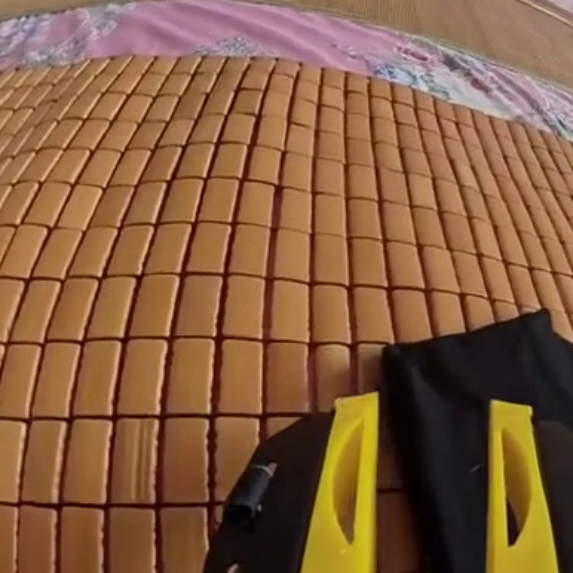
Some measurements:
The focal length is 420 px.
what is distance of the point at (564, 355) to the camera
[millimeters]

229

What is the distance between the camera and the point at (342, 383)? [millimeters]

206

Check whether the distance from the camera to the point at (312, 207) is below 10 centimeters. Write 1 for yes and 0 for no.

0

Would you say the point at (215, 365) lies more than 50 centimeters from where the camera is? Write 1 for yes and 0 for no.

0

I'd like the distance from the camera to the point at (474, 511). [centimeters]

16.4

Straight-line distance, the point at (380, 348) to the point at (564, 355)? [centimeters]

13.0

